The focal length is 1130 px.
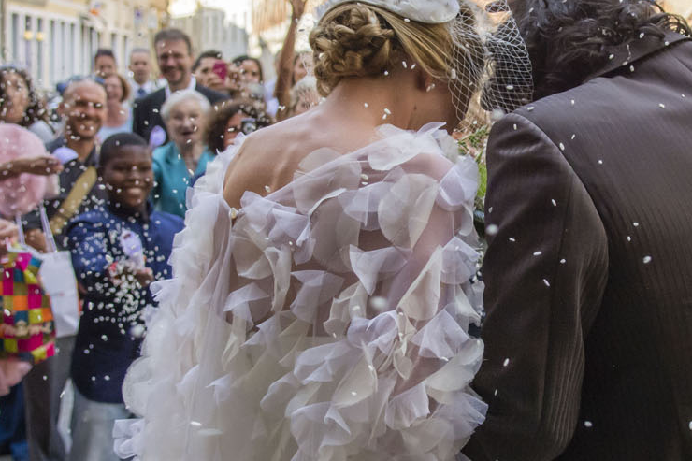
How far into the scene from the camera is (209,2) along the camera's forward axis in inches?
1127

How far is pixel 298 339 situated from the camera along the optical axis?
1936 millimetres

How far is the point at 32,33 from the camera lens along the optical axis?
27.8 m

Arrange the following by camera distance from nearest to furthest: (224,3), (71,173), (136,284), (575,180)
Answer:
1. (575,180)
2. (136,284)
3. (71,173)
4. (224,3)

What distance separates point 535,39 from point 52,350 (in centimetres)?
290

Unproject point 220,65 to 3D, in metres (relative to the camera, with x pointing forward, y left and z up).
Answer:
(7.52, 0.81, 1.08)

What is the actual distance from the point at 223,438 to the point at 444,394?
433 mm

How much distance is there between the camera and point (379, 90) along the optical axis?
2.02 metres

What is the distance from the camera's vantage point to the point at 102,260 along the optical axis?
4424 mm

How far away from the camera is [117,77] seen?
9231mm

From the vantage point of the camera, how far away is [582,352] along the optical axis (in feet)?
5.64

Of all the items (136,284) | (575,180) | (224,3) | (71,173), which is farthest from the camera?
(224,3)

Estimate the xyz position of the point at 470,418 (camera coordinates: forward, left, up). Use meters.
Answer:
(1.82, -0.20, -0.30)

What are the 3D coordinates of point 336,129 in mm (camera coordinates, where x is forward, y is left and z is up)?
(1981, 15, 176)

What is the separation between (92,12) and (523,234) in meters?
33.2

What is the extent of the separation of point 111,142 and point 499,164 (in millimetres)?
2970

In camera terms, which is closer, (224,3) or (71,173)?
(71,173)

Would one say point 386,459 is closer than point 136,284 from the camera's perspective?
Yes

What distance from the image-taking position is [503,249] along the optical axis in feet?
5.61

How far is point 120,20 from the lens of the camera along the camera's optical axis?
118ft

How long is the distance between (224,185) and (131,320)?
2.34m

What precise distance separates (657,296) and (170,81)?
5967 millimetres
